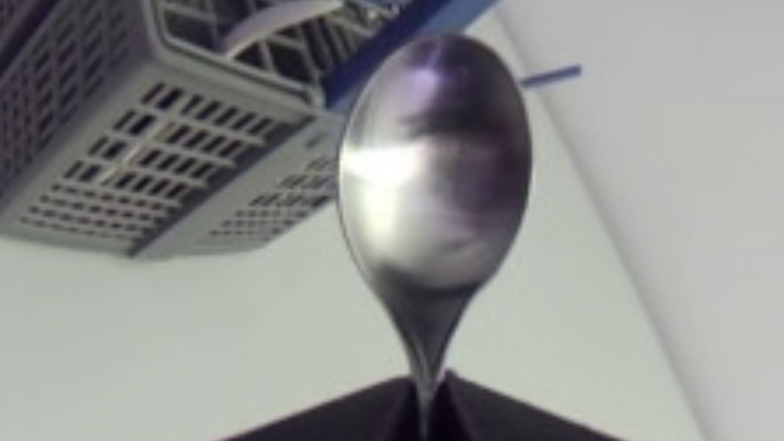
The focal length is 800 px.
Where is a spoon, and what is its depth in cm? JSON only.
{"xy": [432, 187], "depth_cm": 10.4}
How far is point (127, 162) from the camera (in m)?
0.24
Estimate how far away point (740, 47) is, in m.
0.72
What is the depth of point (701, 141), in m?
0.75
